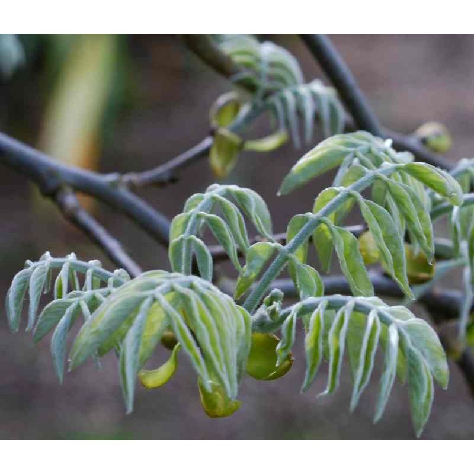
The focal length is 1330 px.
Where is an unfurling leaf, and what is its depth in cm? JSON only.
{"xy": [351, 262], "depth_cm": 27.6}
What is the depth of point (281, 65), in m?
0.465
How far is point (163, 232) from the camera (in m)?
0.418
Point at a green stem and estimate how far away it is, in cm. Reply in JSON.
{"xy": [308, 234], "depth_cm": 27.3}
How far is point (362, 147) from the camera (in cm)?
31.1
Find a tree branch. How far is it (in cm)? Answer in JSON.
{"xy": [277, 237], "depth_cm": 34.7}
